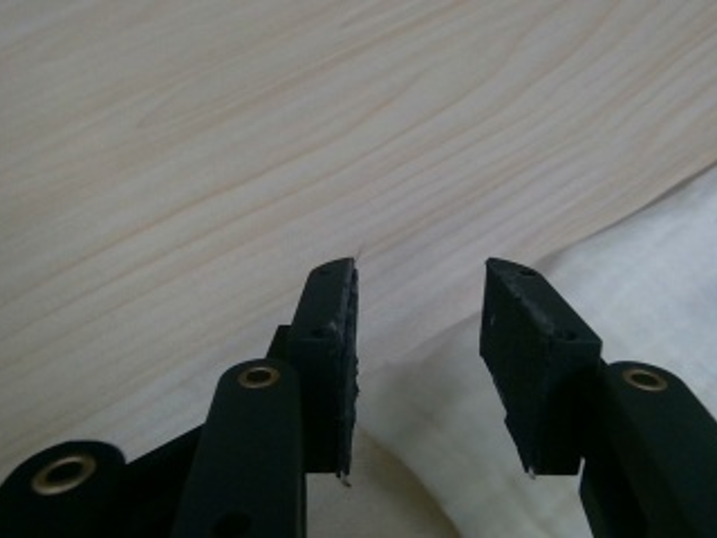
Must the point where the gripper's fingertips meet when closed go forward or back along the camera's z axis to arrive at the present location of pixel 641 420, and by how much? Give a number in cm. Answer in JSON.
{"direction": "back", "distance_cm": 5.5}

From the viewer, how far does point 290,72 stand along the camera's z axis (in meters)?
0.208

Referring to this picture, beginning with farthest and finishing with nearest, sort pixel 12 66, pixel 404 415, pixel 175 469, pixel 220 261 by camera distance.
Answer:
pixel 12 66
pixel 220 261
pixel 404 415
pixel 175 469

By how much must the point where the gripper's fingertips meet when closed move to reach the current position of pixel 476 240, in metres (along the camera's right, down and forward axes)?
(0.025, -0.017, 0.048)

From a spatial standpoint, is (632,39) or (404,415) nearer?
(404,415)

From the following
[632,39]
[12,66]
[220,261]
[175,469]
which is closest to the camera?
[175,469]

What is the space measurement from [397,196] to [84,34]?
17.7 centimetres

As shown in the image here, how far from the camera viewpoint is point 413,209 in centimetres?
16.9

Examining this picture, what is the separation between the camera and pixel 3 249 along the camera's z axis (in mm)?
178

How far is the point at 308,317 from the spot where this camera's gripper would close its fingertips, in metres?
0.039

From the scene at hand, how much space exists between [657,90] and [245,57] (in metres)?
0.172

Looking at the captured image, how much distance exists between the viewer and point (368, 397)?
140mm

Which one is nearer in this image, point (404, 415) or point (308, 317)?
point (308, 317)

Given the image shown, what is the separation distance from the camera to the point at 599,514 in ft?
0.214

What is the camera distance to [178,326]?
0.515 feet

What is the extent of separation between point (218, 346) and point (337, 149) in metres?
0.085

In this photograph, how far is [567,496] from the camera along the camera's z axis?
123 mm

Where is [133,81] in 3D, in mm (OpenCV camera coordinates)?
(-97, -81, 214)

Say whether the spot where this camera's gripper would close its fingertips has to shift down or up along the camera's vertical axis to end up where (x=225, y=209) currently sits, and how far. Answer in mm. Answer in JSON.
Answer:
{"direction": "up", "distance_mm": 29}

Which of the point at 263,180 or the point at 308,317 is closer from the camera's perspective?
the point at 308,317

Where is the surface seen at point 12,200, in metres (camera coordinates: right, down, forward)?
(-0.131, -0.026, 0.188)

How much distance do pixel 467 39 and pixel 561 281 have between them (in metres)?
0.120

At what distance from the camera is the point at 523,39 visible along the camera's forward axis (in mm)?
206

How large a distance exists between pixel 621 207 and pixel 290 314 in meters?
0.117

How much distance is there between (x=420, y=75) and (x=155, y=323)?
0.140 meters

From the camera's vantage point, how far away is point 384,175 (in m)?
0.177

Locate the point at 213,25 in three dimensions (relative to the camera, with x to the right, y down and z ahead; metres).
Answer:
(-0.067, -0.113, 0.228)
